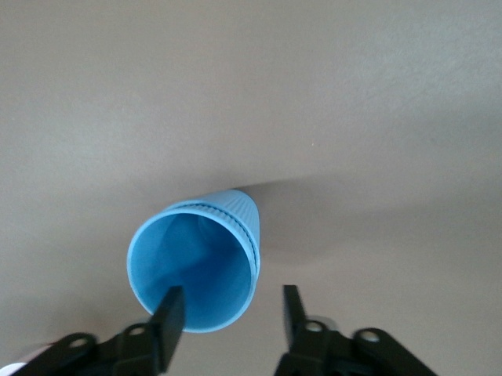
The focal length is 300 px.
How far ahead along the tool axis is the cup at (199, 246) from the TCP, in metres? The cup at (199, 246) is 0.105m ahead.
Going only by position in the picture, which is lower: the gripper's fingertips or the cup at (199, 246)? In the picture, the gripper's fingertips appear lower than the cup at (199, 246).
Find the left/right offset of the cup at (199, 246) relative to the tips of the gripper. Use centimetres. It comes to 3.5cm left.
